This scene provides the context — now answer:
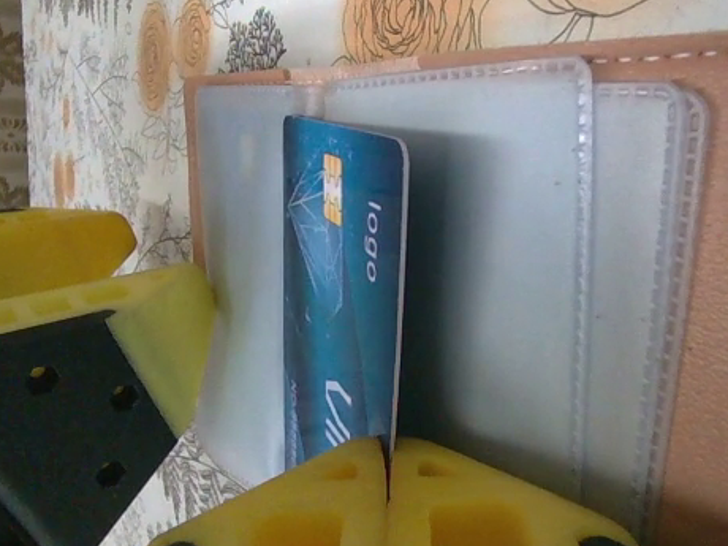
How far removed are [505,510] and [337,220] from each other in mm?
52

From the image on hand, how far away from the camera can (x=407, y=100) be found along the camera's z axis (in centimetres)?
9.8

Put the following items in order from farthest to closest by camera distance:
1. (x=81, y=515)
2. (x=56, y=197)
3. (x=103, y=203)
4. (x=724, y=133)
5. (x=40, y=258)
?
(x=56, y=197) → (x=103, y=203) → (x=40, y=258) → (x=81, y=515) → (x=724, y=133)

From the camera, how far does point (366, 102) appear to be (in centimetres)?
10.7

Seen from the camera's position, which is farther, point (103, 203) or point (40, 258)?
point (103, 203)

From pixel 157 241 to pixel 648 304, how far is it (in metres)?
0.196

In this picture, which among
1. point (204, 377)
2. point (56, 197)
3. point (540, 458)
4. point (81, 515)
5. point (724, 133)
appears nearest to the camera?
point (724, 133)

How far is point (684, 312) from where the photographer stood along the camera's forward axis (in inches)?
2.63

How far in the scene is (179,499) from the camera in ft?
0.769

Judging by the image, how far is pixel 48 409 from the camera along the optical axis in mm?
126

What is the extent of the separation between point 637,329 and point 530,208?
0.020 metres

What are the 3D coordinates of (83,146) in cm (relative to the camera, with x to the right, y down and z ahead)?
(-15.1, -6.8, 33.0)

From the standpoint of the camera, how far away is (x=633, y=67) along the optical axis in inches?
2.67

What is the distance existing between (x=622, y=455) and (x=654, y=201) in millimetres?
31

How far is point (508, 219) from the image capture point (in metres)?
0.084

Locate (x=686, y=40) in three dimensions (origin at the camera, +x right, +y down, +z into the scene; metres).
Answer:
(0.035, -0.025, 0.064)

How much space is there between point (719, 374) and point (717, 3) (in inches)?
1.55

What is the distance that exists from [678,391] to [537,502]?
0.020 meters

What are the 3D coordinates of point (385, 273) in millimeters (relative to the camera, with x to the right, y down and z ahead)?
(3, 0, 92)

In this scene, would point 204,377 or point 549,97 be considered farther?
point 204,377

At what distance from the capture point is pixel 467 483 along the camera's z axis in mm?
76

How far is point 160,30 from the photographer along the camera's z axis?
213 millimetres
